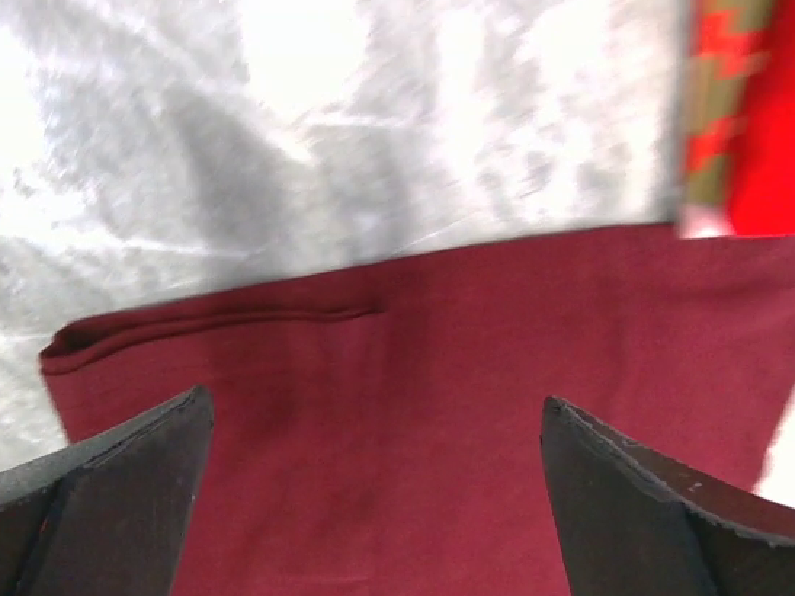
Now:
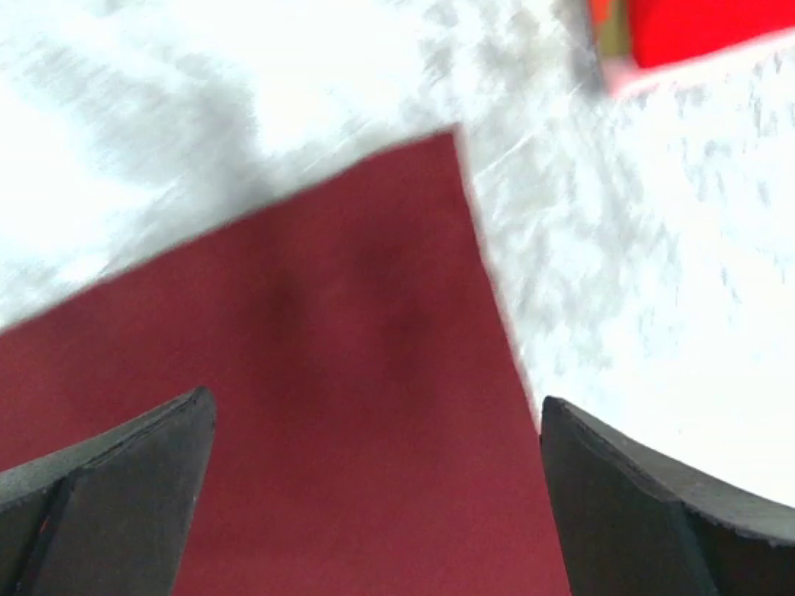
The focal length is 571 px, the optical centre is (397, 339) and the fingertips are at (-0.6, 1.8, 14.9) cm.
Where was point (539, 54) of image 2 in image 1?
[629, 183]
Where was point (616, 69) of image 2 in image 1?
[699, 212]
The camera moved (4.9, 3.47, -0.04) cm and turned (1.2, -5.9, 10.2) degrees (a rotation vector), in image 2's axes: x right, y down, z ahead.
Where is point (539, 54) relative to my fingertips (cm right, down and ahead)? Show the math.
Match in image 1: (629, 183)
Lens distortion: small
Corrected for the turn = (629, 183) rotated by (-1.2, 5.9, -10.2) degrees = (666, 143)
Parallax in x = 666 − 539 = 127 px
Pixels from centre = 666 − 397 = 269 px
Depth = (focal length × move right − pixels from centre × move ahead) / parallax = (571 × 4.9 − 269 × (-0.04)) / 127 = (2797.9 − (-10.76)) / 127 = 2808.66 / 127 = 22.1 cm
Right of the camera ≈ 5.6 cm
Down from the camera ≈ -11.2 cm
From the fingertips = (right, down, depth) − fingertips = (5.6, -11.2, 22.1) − (-0.6, 1.8, 14.9) = (6.2, -13.0, 7.2) cm
Is that point where the fingertips would close? no
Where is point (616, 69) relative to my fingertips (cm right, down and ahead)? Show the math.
Match in image 1: (699, 212)
Lens distortion: small
Corrected for the turn = (699, 212) rotated by (-1.2, 5.9, -10.2) degrees = (748, 158)
Parallax in x = 748 − 616 = 132 px
Pixels from centre = 748 − 397 = 351 px
Depth = (focal length × move right − pixels from centre × move ahead) / parallax = (571 × 4.9 − 351 × (-0.04)) / 132 = (2797.9 − (-14.04)) / 132 = 2811.94 / 132 = 21.3 cm
Right of the camera ≈ 8.3 cm
Down from the camera ≈ -10.2 cm
From the fingertips = (right, down, depth) − fingertips = (8.3, -10.2, 21.3) − (-0.6, 1.8, 14.9) = (8.9, -12.0, 6.4) cm
Is that point where the fingertips would close? no
